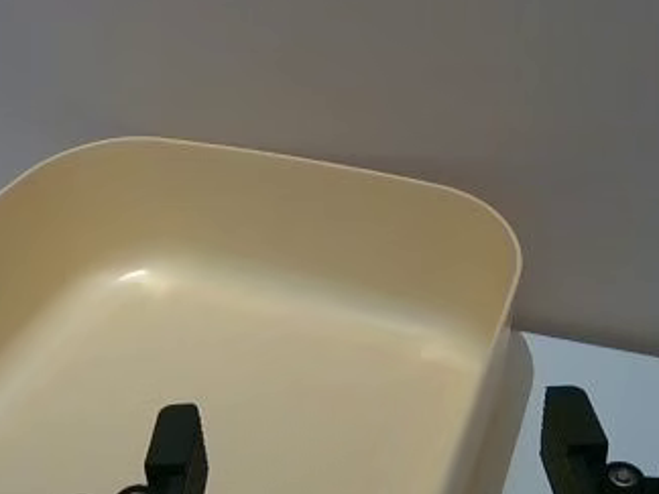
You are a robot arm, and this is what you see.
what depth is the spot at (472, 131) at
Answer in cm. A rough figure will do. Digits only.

34

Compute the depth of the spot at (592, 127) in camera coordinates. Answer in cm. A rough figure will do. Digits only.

32

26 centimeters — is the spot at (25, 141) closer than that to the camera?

no

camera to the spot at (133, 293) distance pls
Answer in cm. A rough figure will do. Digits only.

43

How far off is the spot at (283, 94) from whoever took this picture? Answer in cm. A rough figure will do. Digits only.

36

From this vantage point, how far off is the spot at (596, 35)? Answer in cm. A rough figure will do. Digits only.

30

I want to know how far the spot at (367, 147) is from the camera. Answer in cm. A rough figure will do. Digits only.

37

